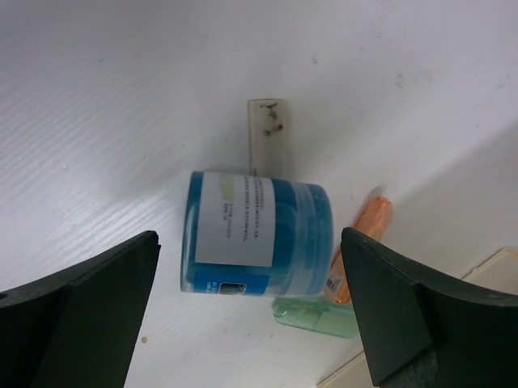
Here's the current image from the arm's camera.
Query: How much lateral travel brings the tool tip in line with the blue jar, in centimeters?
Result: right 0.4
